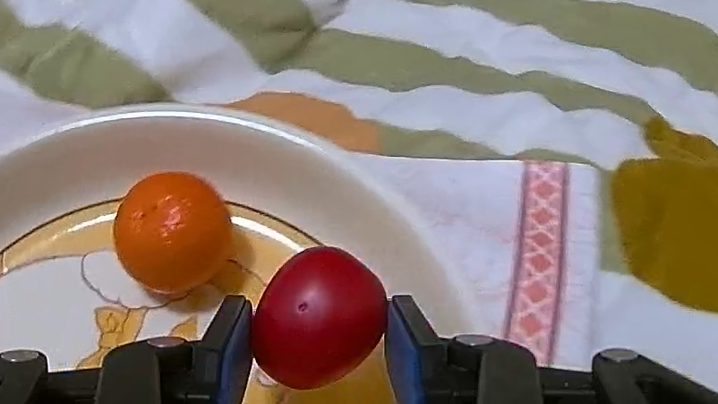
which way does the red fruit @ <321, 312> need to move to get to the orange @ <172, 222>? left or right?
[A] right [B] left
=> B
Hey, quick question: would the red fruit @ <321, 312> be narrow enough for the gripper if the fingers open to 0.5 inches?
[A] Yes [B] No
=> B
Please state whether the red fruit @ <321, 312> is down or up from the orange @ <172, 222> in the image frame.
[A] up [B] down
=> B
